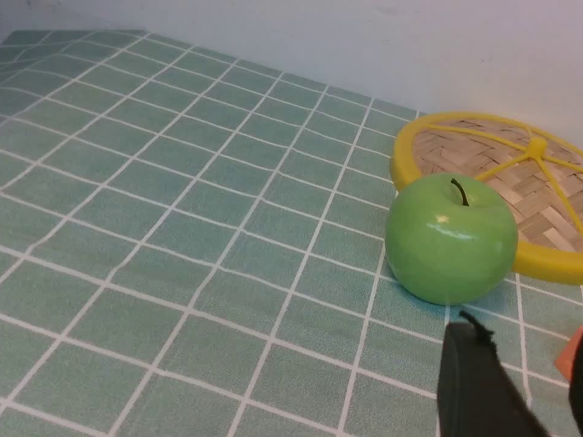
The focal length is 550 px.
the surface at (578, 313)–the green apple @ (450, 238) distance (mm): 132
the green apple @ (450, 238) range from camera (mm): 306
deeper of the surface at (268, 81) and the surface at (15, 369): surface at (268, 81)
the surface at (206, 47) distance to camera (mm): 572
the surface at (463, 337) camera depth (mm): 103
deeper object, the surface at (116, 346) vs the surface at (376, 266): surface at (376, 266)
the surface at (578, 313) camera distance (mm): 366
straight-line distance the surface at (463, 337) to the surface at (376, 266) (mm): 260
